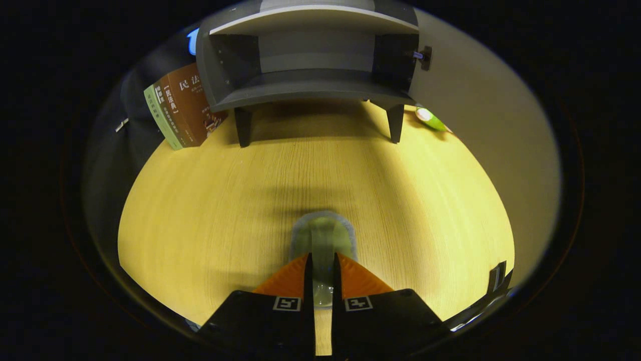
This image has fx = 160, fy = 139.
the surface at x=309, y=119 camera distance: 14.7 in
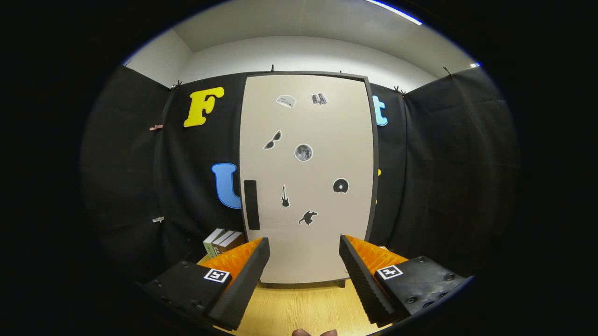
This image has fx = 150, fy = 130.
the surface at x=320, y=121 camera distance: 14.2 in
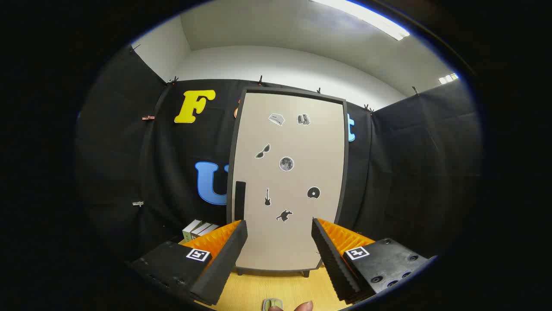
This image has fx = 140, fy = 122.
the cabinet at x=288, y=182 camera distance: 16.4 in
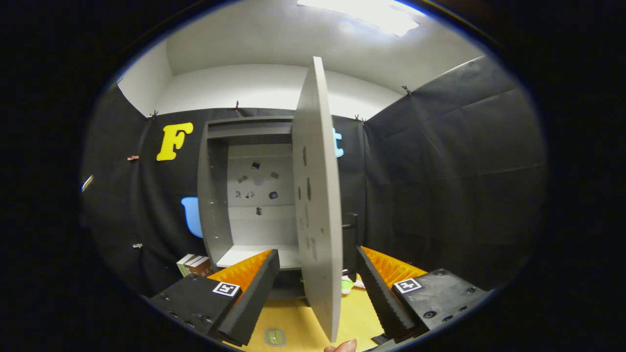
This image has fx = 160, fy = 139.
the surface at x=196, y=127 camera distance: 30.6 in
